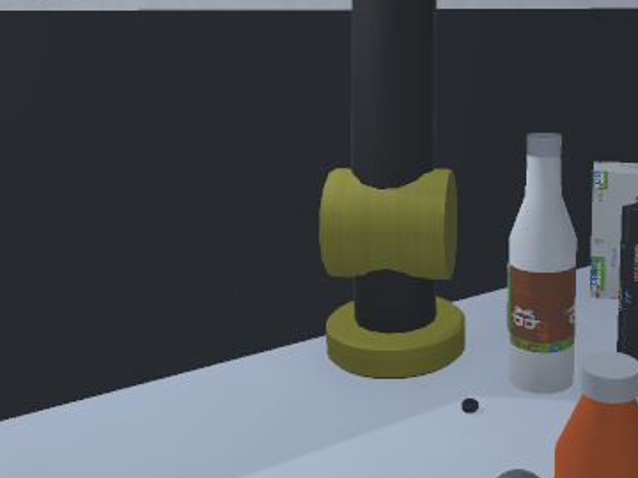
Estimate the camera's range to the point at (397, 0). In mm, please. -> 667 millimetres.
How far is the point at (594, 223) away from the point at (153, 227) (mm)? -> 489 millimetres.
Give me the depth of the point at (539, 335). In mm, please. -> 633 millimetres.
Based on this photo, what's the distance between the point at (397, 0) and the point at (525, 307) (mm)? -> 305 millimetres.
